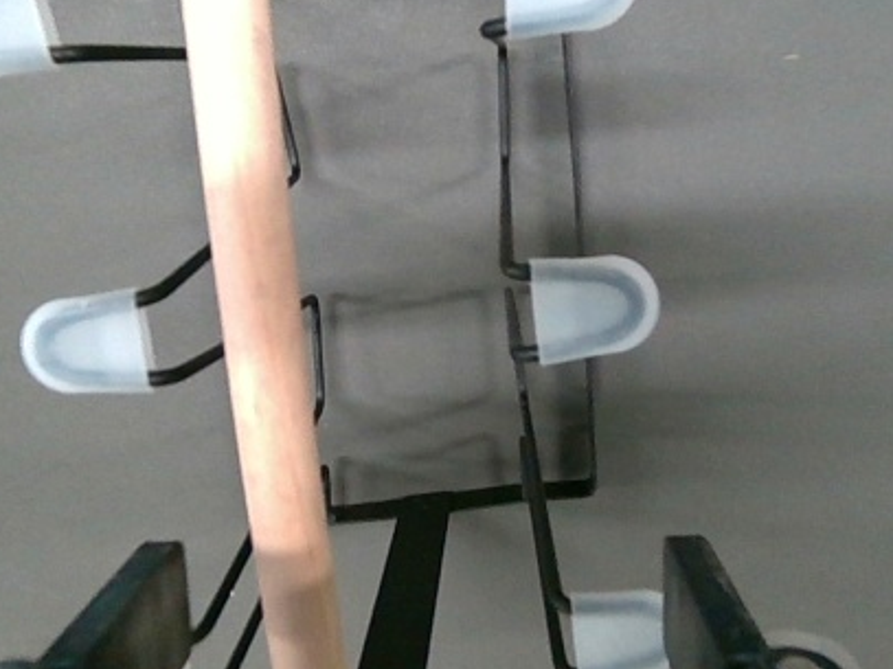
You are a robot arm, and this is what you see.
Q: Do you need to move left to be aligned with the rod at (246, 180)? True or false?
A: true
